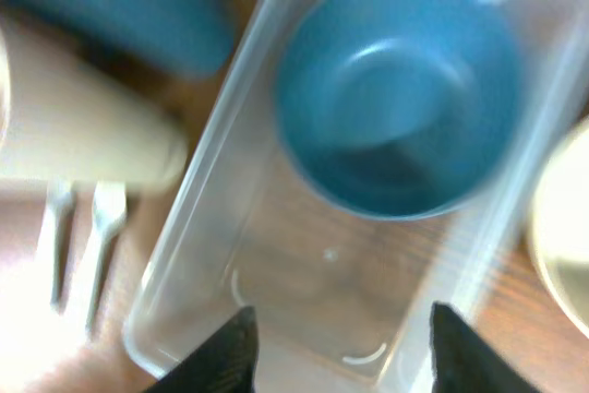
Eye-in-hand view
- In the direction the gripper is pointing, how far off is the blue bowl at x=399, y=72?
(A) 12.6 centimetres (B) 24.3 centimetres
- (B)
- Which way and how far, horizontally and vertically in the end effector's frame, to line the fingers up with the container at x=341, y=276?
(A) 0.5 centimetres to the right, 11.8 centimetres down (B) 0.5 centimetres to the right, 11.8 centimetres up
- (A)
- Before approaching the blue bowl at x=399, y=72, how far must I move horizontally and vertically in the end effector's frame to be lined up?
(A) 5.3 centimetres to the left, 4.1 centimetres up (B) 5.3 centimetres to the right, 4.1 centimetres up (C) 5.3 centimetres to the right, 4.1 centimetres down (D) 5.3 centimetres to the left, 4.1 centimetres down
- (B)
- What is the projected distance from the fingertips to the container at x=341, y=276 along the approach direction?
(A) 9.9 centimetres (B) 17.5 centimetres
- (B)
